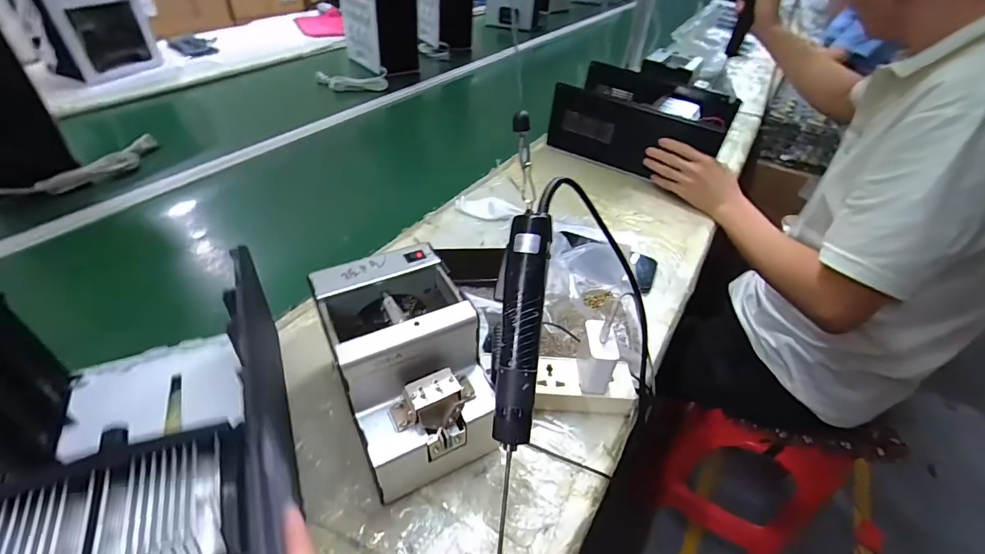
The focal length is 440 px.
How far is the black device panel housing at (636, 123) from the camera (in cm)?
96.6
